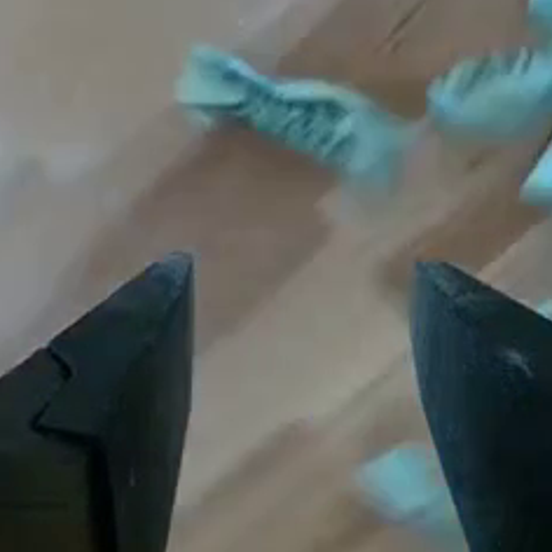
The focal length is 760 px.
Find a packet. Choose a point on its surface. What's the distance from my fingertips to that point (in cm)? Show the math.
Where the fingertips would meet: pixel (314, 300), depth ≈ 11.0 cm
Packet: pixel (295, 120), depth ≈ 18.9 cm
Ahead = object depth − fingertip depth = 18.9 − 11.0 = 7.9 cm
Right of the fingertips ≈ 0.3 cm
Down from the fingertips ≈ -3.1 cm
Distance = √(ahead² + right² + down²) = √(7.9² + 0.3² + (-3.1)²) = 8.5 cm
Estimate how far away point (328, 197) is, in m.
0.200
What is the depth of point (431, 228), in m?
0.204
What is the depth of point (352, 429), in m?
0.211
